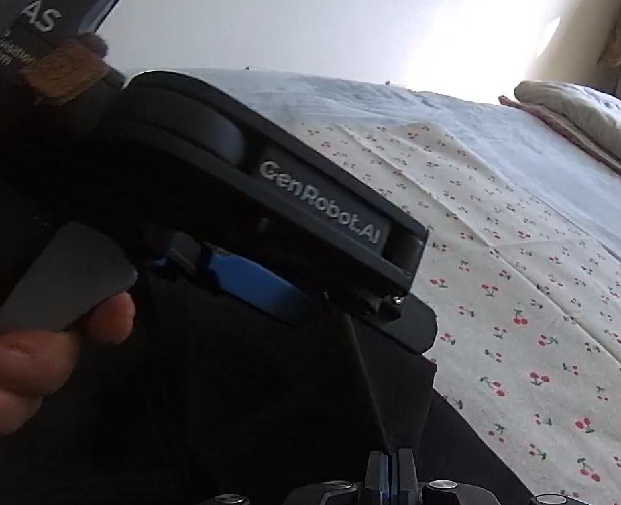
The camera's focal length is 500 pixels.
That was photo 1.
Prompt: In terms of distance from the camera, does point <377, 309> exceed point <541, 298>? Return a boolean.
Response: False

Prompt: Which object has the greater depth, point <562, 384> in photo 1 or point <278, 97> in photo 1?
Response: Point <278, 97> in photo 1

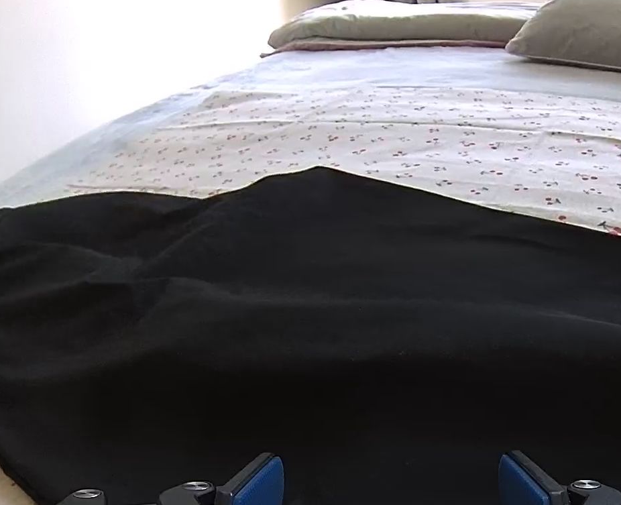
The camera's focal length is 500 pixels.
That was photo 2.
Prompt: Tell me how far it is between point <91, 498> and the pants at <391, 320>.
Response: 6.4 inches

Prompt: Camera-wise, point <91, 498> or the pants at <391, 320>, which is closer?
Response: Point <91, 498>

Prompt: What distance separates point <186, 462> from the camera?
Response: 6.9 inches

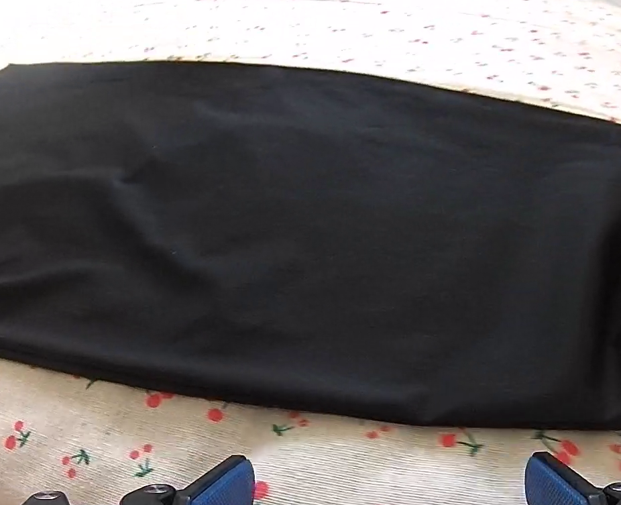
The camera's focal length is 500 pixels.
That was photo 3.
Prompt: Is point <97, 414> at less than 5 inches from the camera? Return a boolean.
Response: False

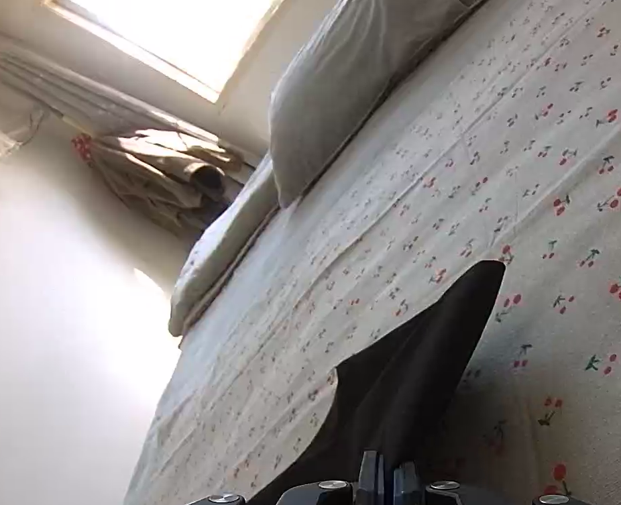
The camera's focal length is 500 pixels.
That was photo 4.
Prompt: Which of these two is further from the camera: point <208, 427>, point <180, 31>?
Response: Point <180, 31>

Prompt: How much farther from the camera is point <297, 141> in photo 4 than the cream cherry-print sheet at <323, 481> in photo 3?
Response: 35.0 inches

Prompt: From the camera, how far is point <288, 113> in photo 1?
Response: 25.8 inches

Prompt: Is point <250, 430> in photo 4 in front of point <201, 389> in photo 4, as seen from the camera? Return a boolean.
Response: True

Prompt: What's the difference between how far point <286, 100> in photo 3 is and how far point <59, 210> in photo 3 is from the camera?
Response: 2.4 inches

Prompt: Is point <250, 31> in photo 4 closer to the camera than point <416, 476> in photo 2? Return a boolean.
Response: False

